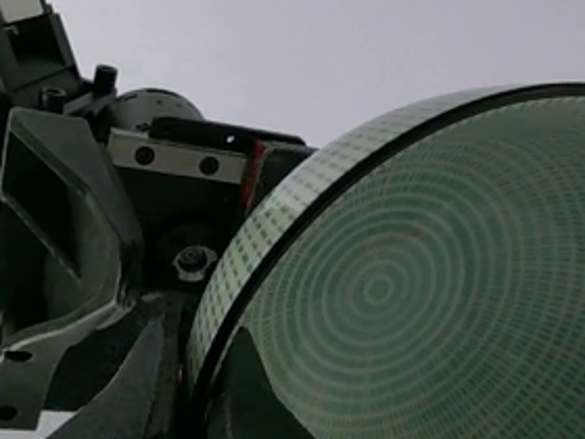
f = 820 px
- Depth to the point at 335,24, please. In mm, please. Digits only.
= 797
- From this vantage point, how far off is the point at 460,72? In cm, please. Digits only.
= 83.9
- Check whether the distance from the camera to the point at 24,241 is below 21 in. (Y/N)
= Y
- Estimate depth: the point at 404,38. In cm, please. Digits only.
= 80.9
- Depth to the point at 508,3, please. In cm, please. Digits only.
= 77.7
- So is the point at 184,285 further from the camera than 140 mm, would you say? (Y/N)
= Y
